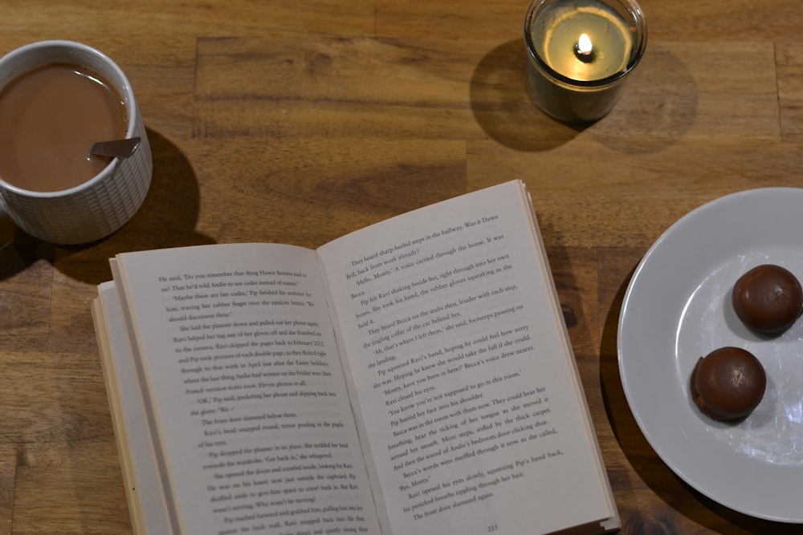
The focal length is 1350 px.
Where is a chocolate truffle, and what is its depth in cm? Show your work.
Location: (727, 383)
Edges: (693, 399), (763, 366)
Apparent size = √((763 - 693)² + (399 - 366)²) = 77 px
Real size ≈ 4.2 cm
Depth = focal length · real size / apparent size = 1350 · 4.2 / 77 = 73.6 cm
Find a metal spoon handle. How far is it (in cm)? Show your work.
Location: (116, 147)
Edges: (89, 151), (139, 145)
Apparent size = √((139 - 89)² + (151 - 145)²) = 50 px
Real size ≈ 2.7 cm
Depth = focal length · real size / apparent size = 1350 · 2.7 / 50 = 72.9 cm
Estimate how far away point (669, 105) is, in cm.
83.1
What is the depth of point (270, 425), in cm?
72.0
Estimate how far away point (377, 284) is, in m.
0.76
